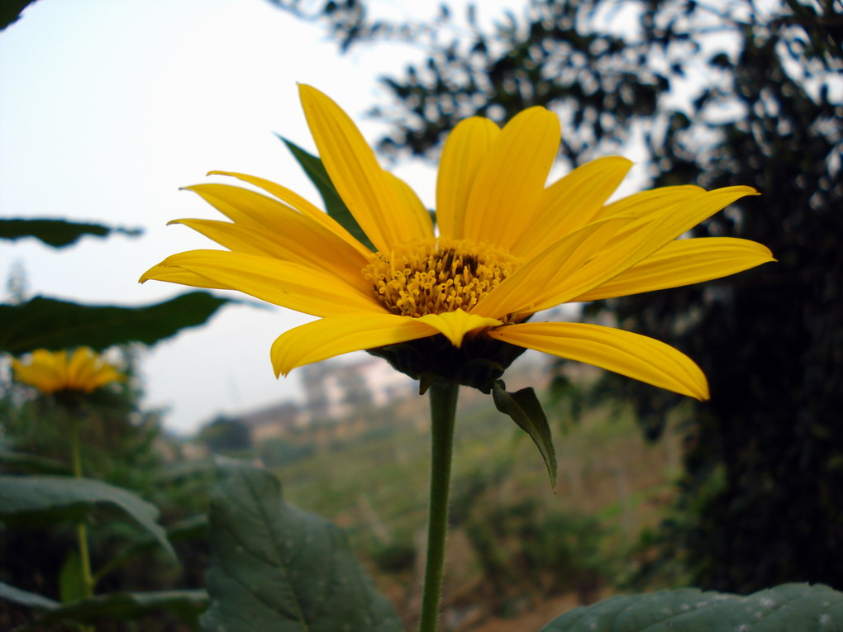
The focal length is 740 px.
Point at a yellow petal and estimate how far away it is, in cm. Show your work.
Position in the image: (270, 281)
Edges: (148, 270), (382, 307)
Size in pixels = √((382 - 148)² + (307 - 270)²) = 237 px
Real size ≈ 2.9 cm
Distance from the camera = focal length × real size / size in pixels = 740 × 2.9 / 237 = 9.1 cm
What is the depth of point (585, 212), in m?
0.116
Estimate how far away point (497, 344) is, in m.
0.095
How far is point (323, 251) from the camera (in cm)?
11.3
